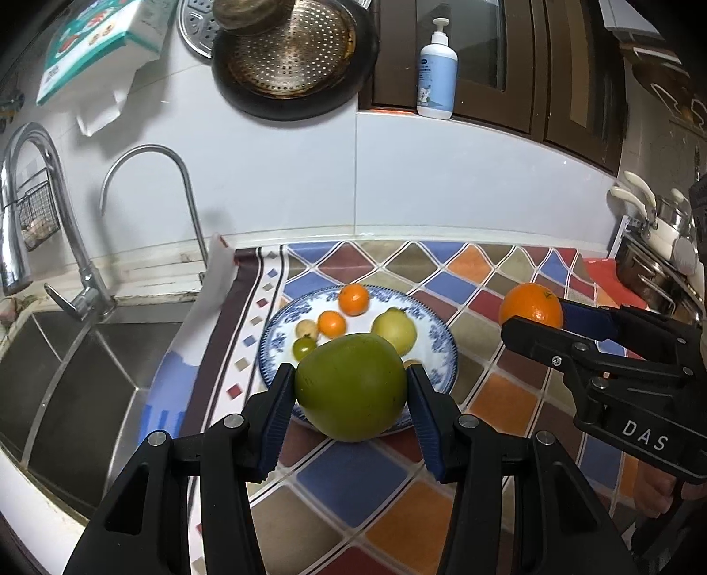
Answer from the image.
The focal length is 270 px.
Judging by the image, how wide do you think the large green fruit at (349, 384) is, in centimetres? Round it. About 5 cm.
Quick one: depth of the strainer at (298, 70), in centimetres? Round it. It's about 24 cm away.
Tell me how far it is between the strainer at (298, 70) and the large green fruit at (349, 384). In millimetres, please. 353 mm
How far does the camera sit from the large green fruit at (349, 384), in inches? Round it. That's 4 in.
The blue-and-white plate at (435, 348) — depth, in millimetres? Maybe 292 mm.
